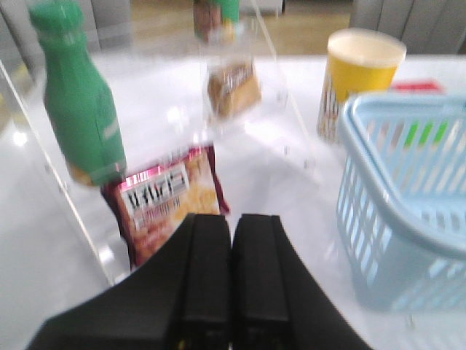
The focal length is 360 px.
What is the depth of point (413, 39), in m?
1.357
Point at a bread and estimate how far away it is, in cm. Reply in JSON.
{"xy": [231, 87], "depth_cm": 48.7}
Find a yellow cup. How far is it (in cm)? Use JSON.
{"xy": [360, 76], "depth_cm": 54.3}
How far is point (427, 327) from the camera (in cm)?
40.8
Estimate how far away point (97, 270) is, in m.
0.451
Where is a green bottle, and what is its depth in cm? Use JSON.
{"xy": [76, 102], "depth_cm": 34.0}
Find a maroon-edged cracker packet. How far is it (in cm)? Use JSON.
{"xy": [164, 200], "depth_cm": 41.6}
